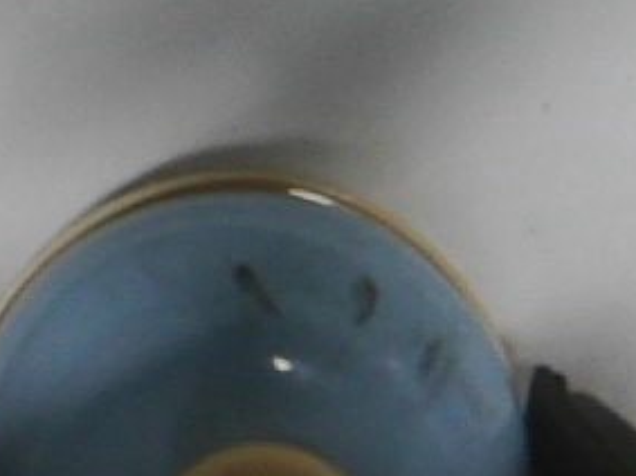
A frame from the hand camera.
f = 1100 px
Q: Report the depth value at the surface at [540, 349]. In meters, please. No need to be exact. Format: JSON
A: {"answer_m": 0.14}
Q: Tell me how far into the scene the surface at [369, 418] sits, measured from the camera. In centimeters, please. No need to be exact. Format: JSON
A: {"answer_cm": 10}
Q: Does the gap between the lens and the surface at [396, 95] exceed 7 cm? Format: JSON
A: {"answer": true}
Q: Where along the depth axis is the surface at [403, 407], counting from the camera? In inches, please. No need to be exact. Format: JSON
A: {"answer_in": 4}
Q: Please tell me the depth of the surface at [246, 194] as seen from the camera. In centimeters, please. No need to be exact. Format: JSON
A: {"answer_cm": 11}
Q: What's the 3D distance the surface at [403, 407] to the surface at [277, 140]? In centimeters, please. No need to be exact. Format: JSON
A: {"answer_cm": 5}
